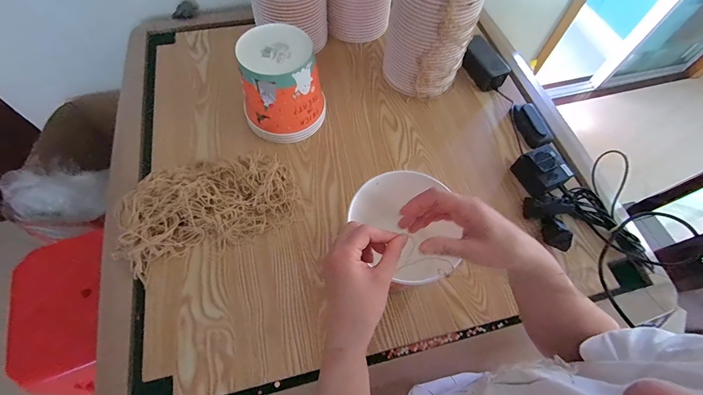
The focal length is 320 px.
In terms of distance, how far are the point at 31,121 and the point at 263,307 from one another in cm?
101.7

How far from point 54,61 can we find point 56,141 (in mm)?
224

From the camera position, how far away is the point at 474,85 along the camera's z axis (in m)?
0.75

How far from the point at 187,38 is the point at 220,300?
2.055 ft

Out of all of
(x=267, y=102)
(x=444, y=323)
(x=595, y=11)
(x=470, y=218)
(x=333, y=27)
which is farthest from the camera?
(x=595, y=11)

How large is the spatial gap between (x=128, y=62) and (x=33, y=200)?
390 millimetres

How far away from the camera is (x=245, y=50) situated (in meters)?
0.54

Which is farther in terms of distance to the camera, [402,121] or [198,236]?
[402,121]

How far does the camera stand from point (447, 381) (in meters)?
0.43

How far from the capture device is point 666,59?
1865mm

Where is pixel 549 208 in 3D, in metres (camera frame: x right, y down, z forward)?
(0.363, 0.020, 0.594)

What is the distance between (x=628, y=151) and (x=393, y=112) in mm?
2153

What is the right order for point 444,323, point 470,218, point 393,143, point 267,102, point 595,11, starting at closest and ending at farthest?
point 470,218 → point 444,323 → point 267,102 → point 393,143 → point 595,11

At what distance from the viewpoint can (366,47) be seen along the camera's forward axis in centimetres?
78.5

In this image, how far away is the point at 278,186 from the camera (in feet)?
1.92

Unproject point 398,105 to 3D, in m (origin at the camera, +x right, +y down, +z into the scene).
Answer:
(0.104, -0.202, 0.707)

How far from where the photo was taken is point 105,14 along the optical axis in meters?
0.85

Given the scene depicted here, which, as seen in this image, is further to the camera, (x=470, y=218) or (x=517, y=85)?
(x=517, y=85)

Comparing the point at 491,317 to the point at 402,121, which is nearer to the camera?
the point at 491,317

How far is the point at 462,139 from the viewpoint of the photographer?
68.0 centimetres

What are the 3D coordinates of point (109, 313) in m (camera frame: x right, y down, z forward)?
(-0.366, 0.176, 0.490)

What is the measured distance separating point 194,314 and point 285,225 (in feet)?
0.63

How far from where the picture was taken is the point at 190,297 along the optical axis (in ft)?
1.66
